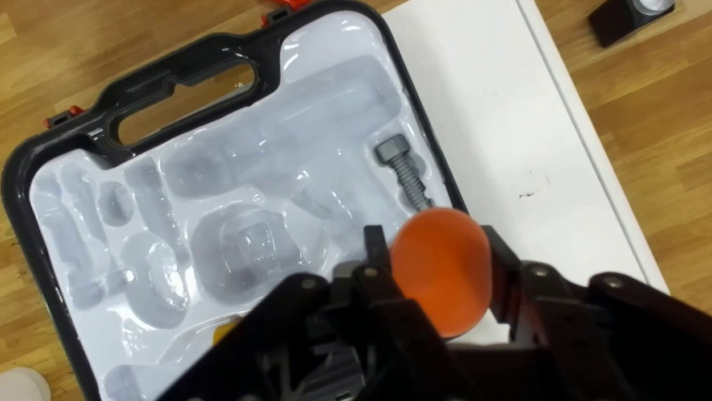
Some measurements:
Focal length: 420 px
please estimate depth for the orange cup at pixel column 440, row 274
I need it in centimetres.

15.3

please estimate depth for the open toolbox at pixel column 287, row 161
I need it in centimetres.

29.6

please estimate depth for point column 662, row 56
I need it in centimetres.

38.4

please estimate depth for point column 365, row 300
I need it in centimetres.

10.9

